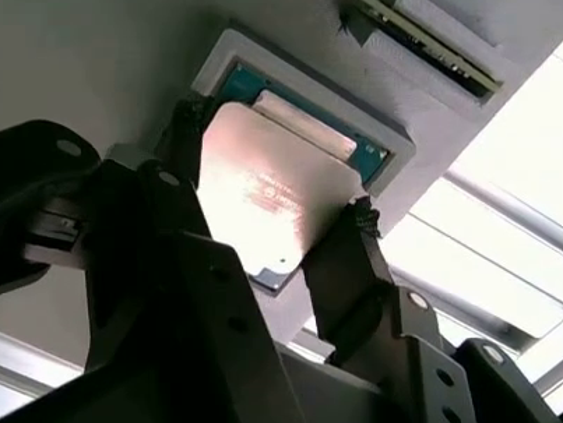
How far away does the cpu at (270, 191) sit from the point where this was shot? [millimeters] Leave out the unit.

145

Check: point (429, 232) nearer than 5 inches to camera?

No

